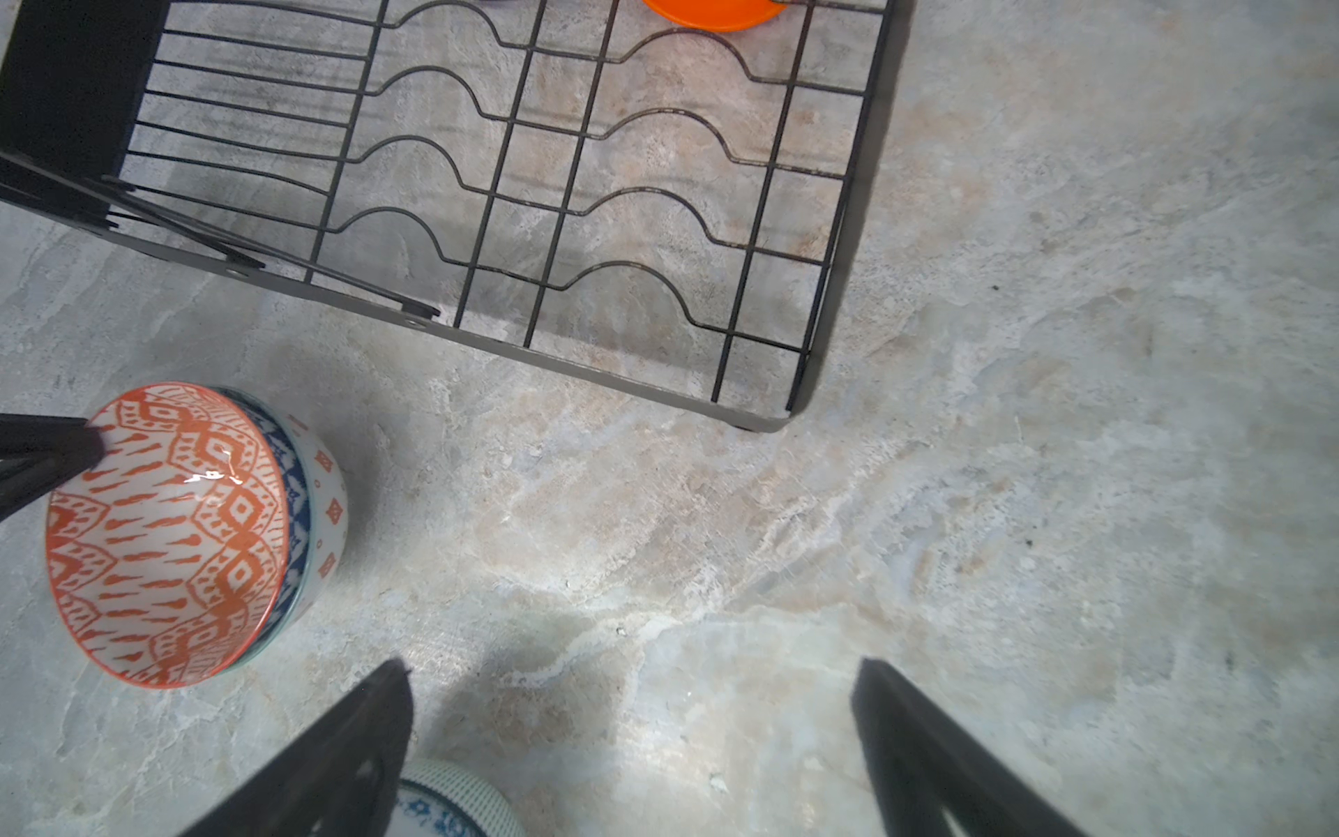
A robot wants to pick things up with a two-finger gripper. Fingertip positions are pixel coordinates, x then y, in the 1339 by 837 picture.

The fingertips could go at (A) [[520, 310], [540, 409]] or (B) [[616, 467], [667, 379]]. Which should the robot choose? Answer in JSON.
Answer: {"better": "A", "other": "blocked"}

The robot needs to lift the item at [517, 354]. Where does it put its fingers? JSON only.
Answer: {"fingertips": [[557, 400], [573, 342]]}

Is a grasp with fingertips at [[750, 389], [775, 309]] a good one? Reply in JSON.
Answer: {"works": true}

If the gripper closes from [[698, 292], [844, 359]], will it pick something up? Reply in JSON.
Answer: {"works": true}

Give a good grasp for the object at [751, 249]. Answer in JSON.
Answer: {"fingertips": [[702, 287], [880, 210]]}

